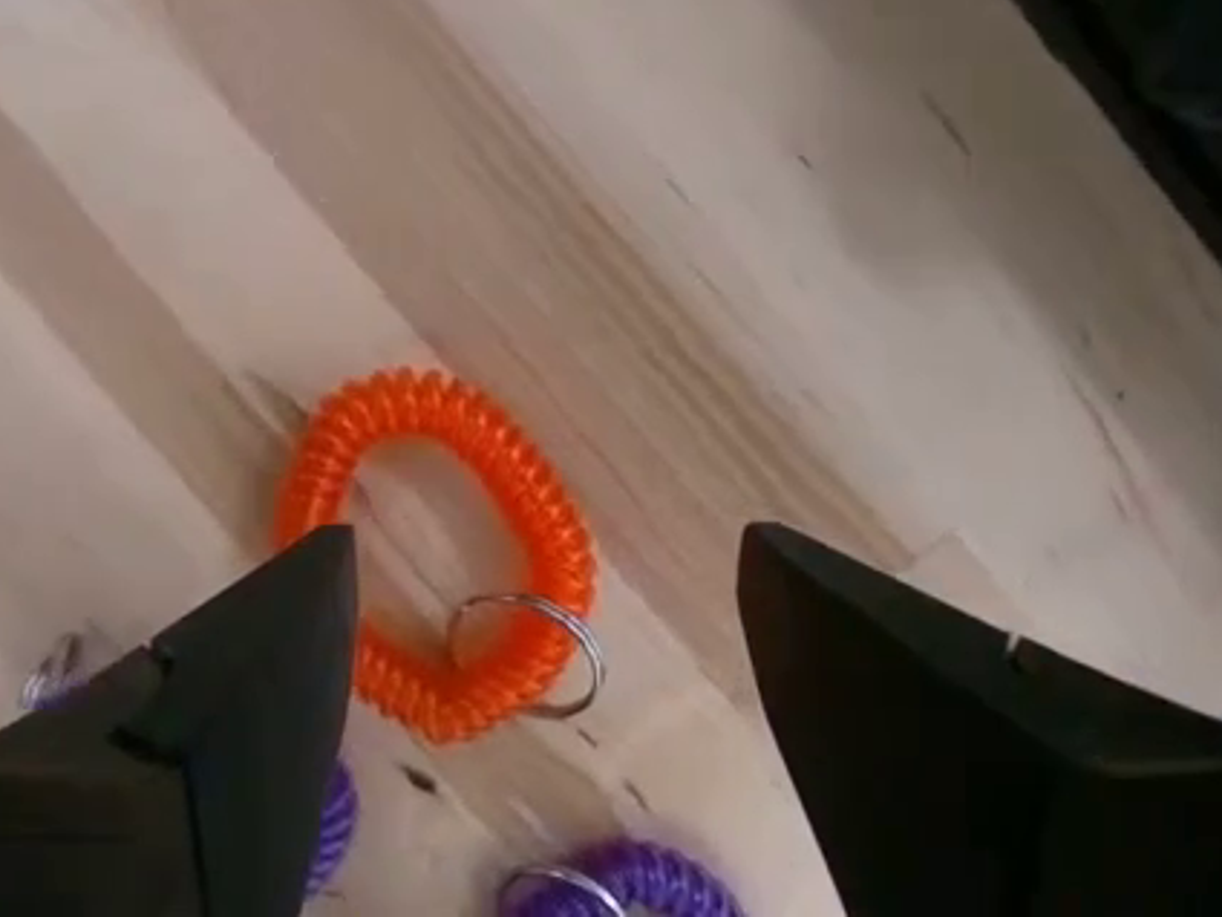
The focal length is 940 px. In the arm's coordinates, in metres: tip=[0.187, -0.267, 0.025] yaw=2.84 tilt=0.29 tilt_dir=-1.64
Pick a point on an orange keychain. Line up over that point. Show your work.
Orange keychain: pixel (430, 557)
Where the gripper would land: (560, 499)
Error right in the picture ~ -0.022 m
Error up in the picture ~ -0.011 m
Picture right, in the arm's axes = (cos(yaw), sin(yaw)) = (cos(2.84), sin(2.84)) = (-0.955, 0.297)
Picture up, in the arm's axes = (-sin(yaw), cos(yaw)) = (-0.297, -0.955)
Move = error right * picture right + error up * picture up = -0.022 * (-0.955, 0.297) + (-0.011) * (-0.297, -0.955) = (0.024, 0.004) m
Goal = tip + move = (0.187, -0.267) + (0.024, 0.004) = (0.211, -0.263) m
Length of the move = sqrt(0.024**2 + 0.004**2) = 0.024 m
Lined up to begin with (within 0.02 m)? 0.024 >= 0.02, so no
